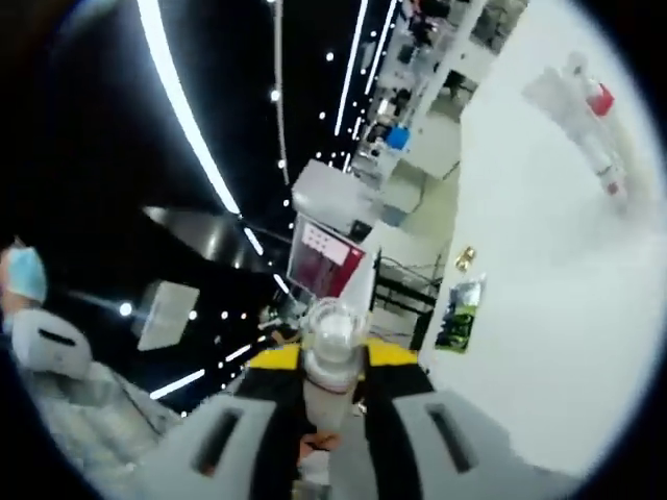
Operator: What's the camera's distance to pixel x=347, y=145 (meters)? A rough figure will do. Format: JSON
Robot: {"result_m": 5.54}
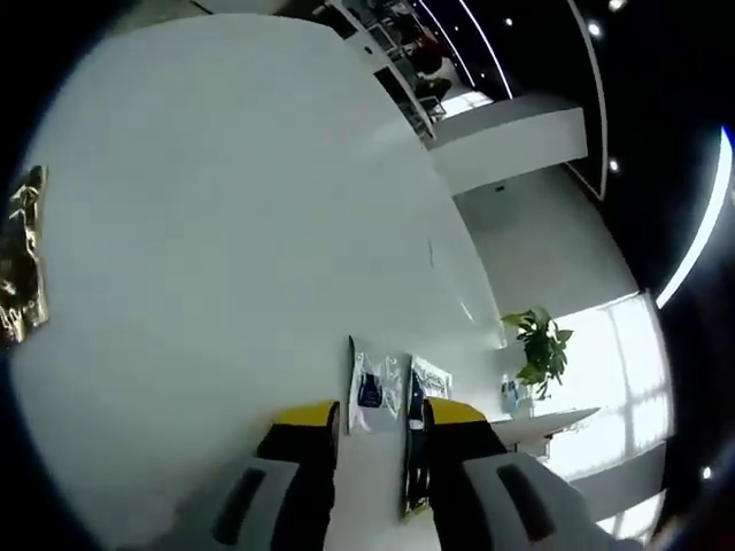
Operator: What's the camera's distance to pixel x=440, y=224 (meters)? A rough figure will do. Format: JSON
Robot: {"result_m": 0.51}
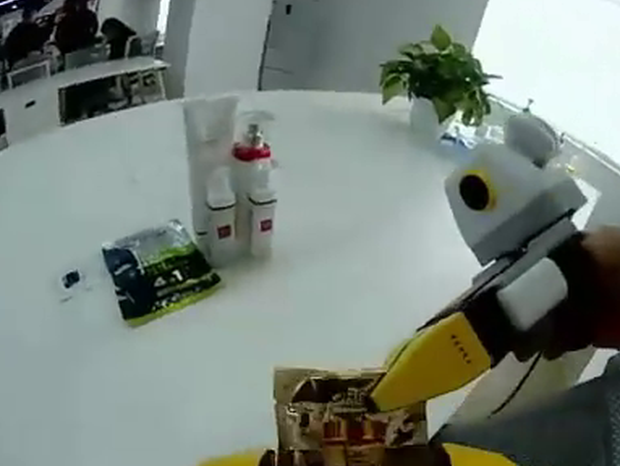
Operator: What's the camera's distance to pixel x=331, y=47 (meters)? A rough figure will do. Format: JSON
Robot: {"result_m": 2.86}
